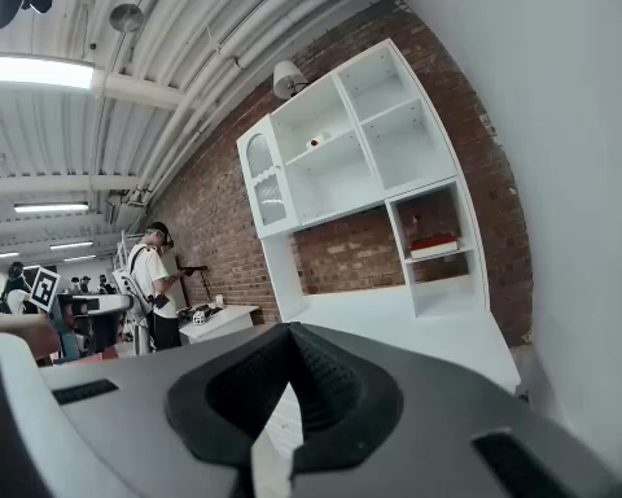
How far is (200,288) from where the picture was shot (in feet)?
7.273

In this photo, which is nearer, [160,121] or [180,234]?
[160,121]

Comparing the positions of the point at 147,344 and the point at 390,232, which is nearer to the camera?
the point at 390,232

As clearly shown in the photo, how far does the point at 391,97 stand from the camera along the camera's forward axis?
810mm

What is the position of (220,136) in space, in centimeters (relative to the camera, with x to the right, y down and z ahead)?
(-88.1, -111.1, 163.0)

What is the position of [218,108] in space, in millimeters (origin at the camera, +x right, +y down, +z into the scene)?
(-807, -1252, 1369)

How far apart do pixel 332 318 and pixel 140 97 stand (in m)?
2.270

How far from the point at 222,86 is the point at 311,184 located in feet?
3.691

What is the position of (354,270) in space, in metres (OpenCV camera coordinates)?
(0.261, 0.130, 1.176)

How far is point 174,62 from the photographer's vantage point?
99.9cm

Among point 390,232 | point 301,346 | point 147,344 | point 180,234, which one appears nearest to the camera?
point 301,346

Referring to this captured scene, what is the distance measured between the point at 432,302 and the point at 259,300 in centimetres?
132.4

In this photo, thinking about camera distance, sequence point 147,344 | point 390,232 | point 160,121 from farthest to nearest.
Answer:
point 160,121
point 147,344
point 390,232

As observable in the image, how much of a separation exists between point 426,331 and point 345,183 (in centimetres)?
79.5

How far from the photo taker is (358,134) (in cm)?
72.6

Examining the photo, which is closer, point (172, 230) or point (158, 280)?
point (158, 280)

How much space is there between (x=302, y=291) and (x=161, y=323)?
112.4 centimetres

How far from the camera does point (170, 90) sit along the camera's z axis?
1.210 m

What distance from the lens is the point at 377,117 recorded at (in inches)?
26.58

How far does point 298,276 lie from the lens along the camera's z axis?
131.1 cm

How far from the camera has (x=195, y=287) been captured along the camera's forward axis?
7.520 ft

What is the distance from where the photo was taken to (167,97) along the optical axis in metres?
1.207

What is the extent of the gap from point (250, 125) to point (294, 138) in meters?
0.644
